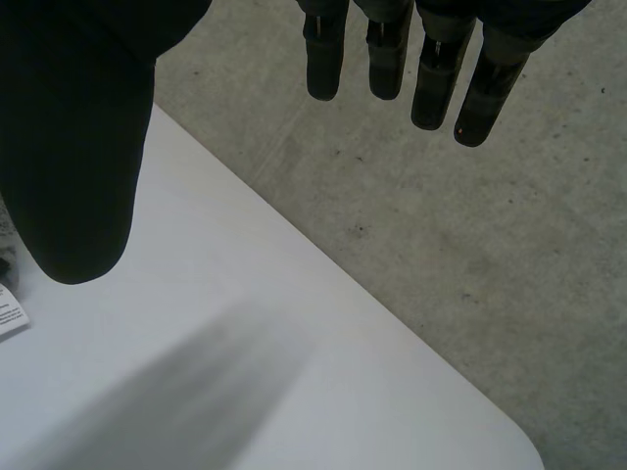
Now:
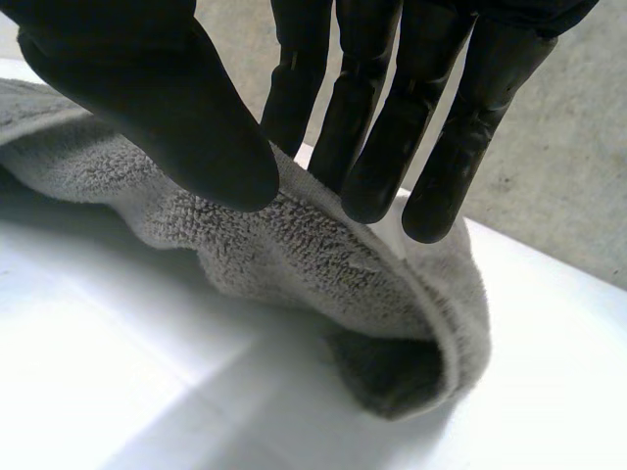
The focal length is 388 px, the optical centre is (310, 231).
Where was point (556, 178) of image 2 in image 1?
[398, 238]
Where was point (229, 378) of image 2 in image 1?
out of view
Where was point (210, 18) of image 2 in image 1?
out of view
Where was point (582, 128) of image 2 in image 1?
[425, 203]
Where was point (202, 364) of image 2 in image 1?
out of view
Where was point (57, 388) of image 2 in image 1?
out of view
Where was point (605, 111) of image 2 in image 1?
[444, 195]
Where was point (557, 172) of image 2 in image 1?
[400, 234]
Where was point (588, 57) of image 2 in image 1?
[441, 147]
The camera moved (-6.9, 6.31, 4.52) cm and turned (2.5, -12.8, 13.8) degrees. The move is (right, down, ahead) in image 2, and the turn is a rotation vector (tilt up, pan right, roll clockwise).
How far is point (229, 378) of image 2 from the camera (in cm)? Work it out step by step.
In image 1: out of view, so can't triangulate
Depth by eye: about 19.1 cm
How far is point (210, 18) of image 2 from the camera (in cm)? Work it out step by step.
In image 1: out of view, so can't triangulate
Depth by eye: about 78.0 cm
